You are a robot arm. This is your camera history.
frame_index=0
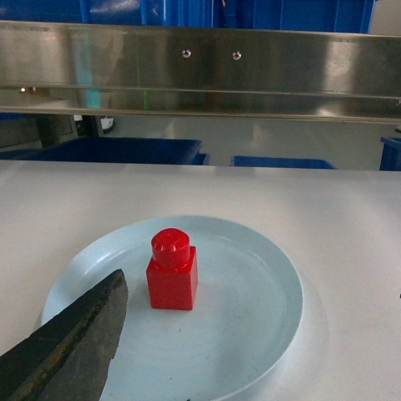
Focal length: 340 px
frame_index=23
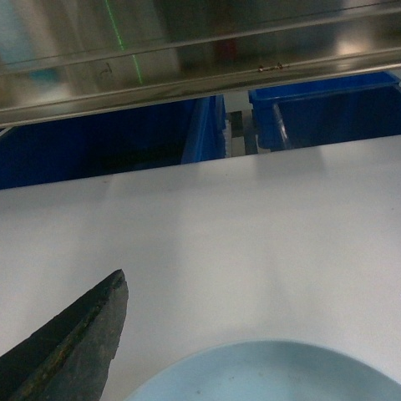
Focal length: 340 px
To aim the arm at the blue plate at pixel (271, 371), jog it 0.9 cm right and 8.1 cm down.
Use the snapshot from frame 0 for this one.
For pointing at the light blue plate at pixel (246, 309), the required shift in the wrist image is down.
